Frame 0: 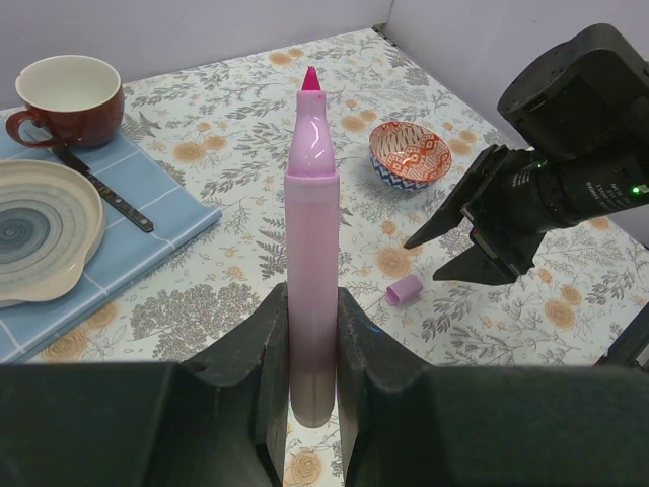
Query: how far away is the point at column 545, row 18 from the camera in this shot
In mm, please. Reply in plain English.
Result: Roughly 621mm.
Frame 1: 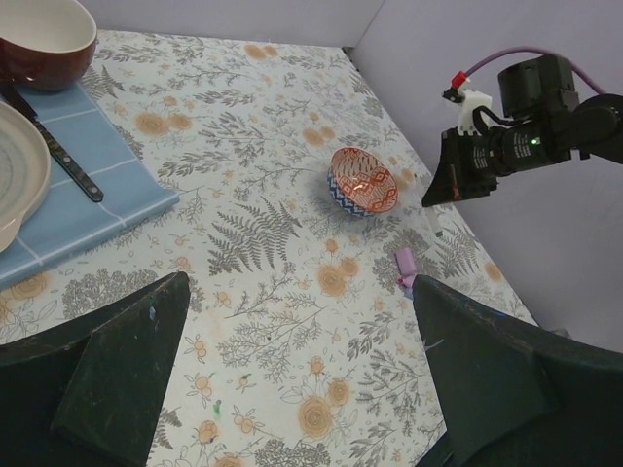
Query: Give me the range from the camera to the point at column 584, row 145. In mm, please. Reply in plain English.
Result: 387mm or so.
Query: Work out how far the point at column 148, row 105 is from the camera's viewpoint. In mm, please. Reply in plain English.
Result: Roughly 511mm.
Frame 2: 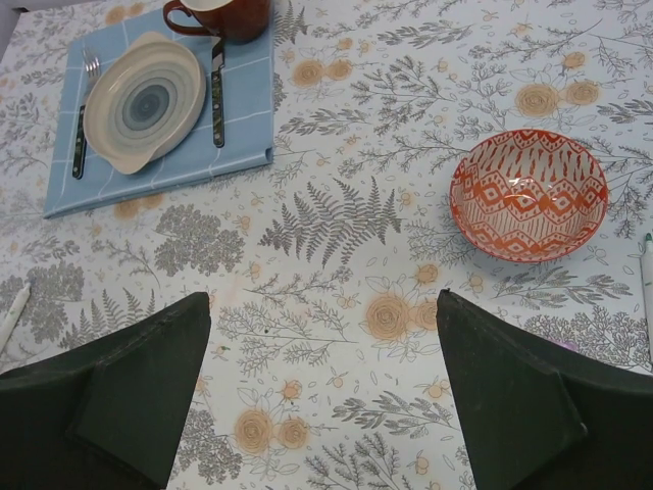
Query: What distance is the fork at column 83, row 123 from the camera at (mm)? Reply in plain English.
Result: Looks like 548mm.
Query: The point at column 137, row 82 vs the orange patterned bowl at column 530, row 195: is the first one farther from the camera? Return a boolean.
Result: True
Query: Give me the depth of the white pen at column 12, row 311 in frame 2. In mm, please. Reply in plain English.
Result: About 521mm.
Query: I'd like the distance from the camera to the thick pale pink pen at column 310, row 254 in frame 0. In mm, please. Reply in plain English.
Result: The depth is 106mm.
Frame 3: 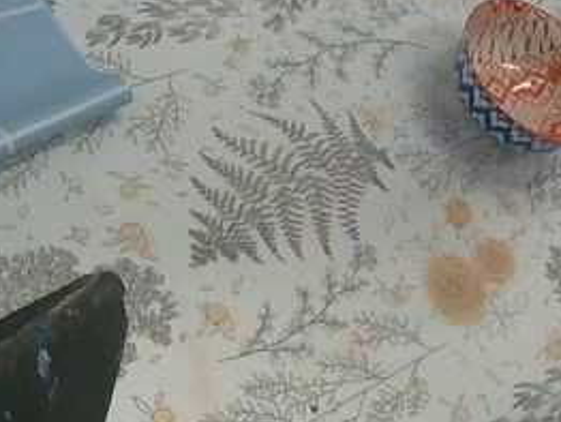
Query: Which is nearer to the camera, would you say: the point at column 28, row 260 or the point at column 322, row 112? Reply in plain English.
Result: The point at column 28, row 260 is closest.
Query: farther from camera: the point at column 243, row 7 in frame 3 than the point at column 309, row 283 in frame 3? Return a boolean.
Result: True
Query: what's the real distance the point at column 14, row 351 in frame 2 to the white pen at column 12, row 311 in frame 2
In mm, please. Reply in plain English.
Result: Somewhere around 54mm.
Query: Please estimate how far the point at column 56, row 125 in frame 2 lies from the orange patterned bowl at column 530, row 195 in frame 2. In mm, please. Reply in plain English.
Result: About 661mm, straight-line.
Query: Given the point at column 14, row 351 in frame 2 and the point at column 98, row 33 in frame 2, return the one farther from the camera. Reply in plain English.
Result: I think the point at column 98, row 33 in frame 2.
